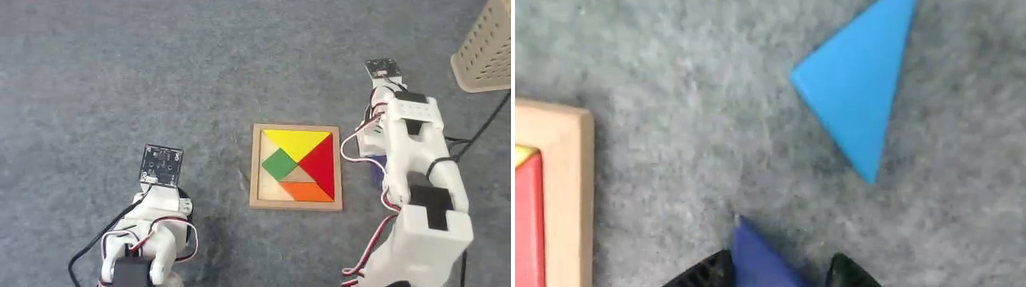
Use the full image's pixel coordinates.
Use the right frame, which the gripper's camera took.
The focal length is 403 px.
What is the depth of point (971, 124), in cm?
10.3
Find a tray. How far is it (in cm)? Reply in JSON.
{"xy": [567, 237], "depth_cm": 10.9}
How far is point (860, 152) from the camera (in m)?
0.098
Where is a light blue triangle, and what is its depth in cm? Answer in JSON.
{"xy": [858, 86], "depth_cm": 9.3}
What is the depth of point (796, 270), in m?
0.119
